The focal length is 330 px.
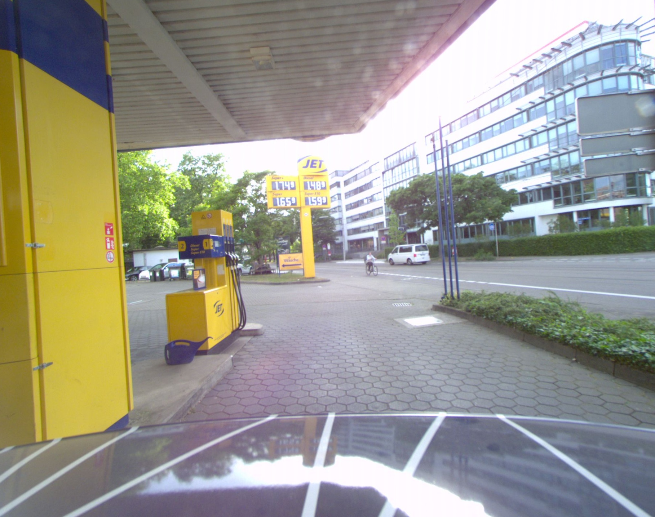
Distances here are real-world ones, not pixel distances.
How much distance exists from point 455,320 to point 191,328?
545cm

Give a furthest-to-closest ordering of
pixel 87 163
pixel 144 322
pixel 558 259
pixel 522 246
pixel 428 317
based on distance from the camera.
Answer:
pixel 522 246
pixel 558 259
pixel 144 322
pixel 428 317
pixel 87 163

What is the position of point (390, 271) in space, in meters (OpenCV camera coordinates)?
(4.91, 1.00, 25.43)

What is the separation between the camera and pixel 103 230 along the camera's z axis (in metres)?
2.69

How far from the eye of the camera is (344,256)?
67.8 meters

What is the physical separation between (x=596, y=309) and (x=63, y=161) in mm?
10588

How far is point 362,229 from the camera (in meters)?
76.2

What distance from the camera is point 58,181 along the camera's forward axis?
2.28 meters

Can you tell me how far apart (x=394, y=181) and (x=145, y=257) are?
43919mm

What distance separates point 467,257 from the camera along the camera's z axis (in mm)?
36222

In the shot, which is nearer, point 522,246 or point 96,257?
point 96,257

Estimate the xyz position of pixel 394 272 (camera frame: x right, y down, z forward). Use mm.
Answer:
(5125, 1026, 24812)

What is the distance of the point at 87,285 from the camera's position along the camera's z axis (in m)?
2.48

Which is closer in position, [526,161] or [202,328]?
[202,328]

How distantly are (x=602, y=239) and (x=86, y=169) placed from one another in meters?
31.3

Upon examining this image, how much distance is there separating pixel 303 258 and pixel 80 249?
21.4 metres

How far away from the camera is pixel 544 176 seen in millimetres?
35413

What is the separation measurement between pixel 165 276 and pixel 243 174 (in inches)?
461

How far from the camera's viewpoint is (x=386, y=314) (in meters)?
8.97

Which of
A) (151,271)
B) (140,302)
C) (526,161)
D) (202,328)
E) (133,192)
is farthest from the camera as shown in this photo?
(526,161)

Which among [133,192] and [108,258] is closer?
[108,258]

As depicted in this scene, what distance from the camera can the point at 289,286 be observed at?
61.2 ft

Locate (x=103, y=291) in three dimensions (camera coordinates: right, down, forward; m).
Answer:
(-1.76, 0.26, 2.63)
